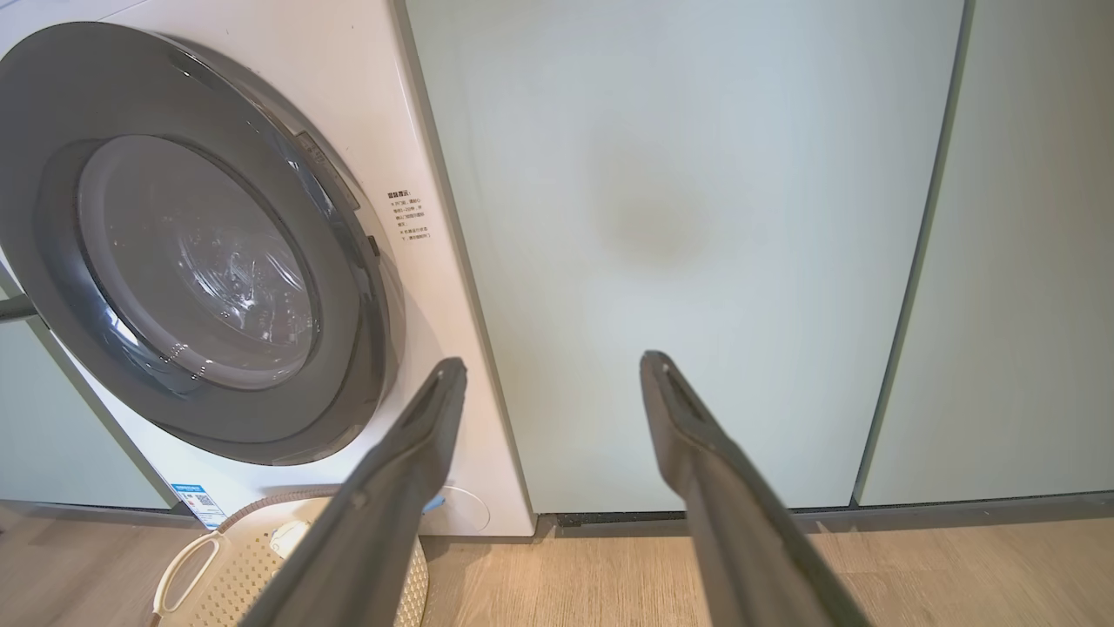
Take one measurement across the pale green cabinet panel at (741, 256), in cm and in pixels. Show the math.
Physical size ≈ 41.2 cm
Edges: (469, 256), (913, 256)
Apparent size = 913 − 469 = 444 px
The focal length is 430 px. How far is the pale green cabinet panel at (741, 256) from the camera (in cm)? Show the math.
Depth = focal length × physical size / apparent size = 430 × 41.2 / 444 = 39.9 cm
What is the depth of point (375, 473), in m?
0.07
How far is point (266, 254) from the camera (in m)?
0.45
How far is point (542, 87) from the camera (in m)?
0.34
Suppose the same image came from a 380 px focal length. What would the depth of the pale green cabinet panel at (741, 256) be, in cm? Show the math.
Depth = focal length × physical size / apparent size = 380 × 41.2 / 444 = 35.3 cm
